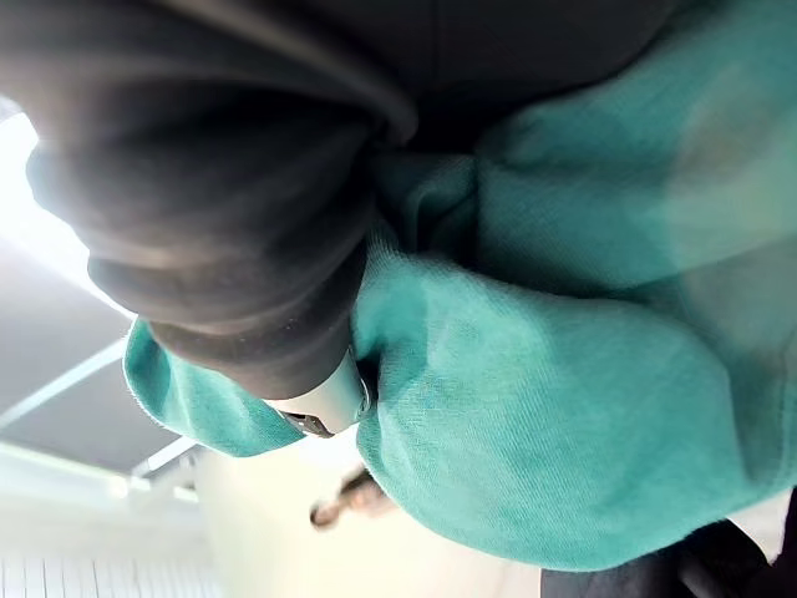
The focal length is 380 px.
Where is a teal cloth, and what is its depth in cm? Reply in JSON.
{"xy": [577, 310], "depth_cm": 7.2}
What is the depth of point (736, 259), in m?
0.073
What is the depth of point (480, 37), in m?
0.050
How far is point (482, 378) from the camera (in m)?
0.084
